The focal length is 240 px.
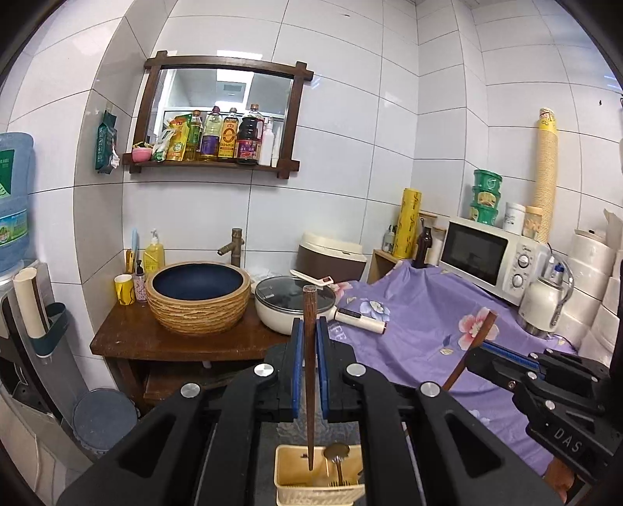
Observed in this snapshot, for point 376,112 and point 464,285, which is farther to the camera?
point 376,112

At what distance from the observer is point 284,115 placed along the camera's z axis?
923 mm

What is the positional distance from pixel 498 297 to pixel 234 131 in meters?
1.217

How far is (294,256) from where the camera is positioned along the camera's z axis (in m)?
1.163

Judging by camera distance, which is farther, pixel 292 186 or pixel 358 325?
pixel 292 186

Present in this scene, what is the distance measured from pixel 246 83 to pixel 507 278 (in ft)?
4.355

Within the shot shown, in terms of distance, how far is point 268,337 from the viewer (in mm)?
760

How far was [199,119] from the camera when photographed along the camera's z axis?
0.750 meters

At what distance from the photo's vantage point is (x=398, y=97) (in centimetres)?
106.8

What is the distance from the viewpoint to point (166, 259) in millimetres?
935

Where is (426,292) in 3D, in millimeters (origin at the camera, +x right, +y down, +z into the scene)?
(492, 128, 924)

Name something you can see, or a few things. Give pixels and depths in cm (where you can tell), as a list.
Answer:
- caddy (288, 488)
- spoon (337, 453): 25.3 cm

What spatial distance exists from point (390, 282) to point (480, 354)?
3.247 ft

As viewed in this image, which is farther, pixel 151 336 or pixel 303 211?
pixel 303 211

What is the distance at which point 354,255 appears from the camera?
1.026 meters

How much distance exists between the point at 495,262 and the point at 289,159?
3.114ft

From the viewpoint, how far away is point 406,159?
1215 millimetres

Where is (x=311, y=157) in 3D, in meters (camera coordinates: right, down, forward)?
(0.001, -0.489, 1.035)
